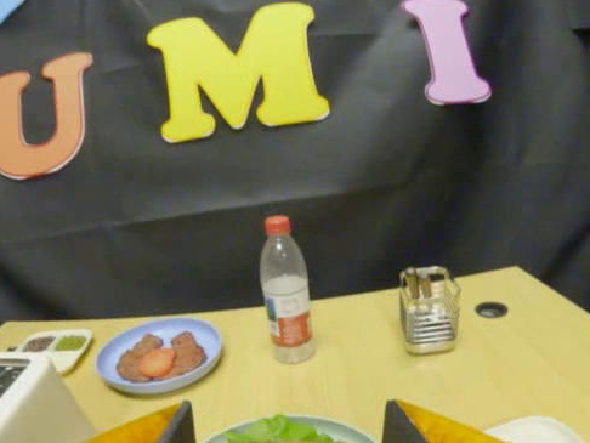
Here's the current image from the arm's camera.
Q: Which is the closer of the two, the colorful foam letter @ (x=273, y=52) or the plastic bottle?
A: the plastic bottle
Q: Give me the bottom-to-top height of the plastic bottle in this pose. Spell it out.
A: two hundred fifteen millimetres
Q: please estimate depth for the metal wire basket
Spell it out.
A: four hundred seventy-one millimetres
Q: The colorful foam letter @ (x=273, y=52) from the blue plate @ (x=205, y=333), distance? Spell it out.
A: six hundred forty-one millimetres
